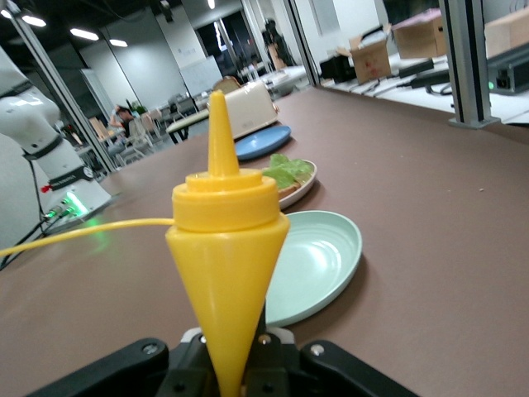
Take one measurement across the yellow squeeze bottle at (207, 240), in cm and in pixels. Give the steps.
True size ≈ 3.8 cm
Opposite edges: (169, 229), (276, 260)
Apparent size = sqrt((276 - 169)^2 + (260 - 229)^2) = 111 px
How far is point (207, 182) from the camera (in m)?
0.105
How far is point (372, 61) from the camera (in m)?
1.248
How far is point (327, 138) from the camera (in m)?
0.800
